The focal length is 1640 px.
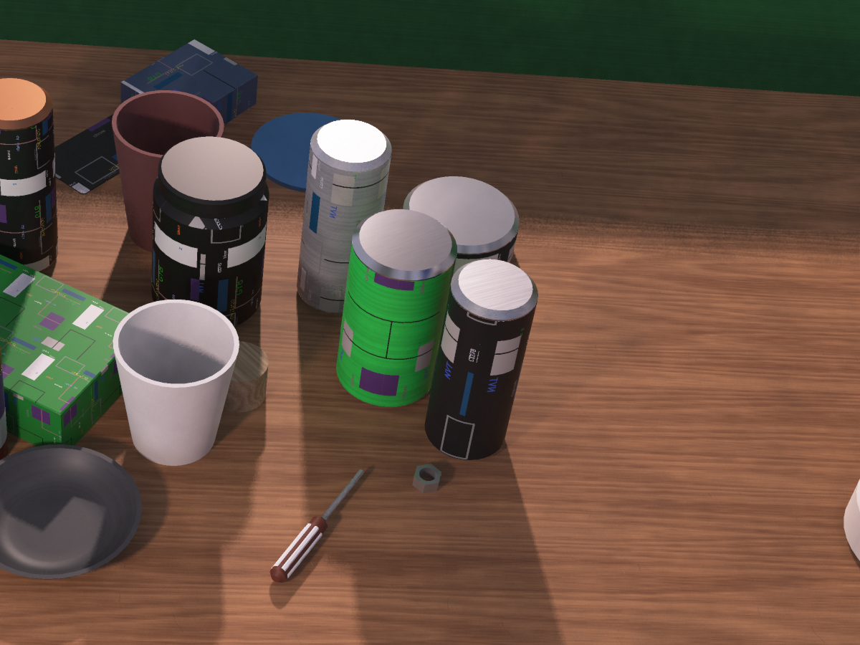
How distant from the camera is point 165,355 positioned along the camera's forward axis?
102.9cm

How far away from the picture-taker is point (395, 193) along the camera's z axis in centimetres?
124.2

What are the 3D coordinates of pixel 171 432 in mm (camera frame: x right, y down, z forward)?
(-157, 67, 993)

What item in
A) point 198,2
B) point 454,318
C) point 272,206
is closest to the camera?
point 454,318

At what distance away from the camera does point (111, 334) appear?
1039 millimetres

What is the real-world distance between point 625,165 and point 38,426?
53.1 centimetres

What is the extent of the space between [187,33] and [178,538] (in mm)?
728

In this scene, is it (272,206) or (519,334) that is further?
(272,206)

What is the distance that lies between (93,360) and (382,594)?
0.233 m

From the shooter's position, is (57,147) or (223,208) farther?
(57,147)

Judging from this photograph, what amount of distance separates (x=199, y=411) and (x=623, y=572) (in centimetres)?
27.7

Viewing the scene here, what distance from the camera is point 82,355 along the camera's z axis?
3.356ft

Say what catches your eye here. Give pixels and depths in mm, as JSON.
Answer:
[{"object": "cup", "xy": [175, 358], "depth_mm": 1033}, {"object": "bowl", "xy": [64, 511], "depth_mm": 980}]

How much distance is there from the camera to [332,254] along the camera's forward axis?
1.096m

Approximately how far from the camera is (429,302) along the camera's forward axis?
40.02 inches

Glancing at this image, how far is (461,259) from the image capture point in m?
1.158

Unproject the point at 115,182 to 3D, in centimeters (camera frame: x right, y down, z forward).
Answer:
(-23.2, -10.3, 120.9)

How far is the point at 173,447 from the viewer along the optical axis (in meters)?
1.006
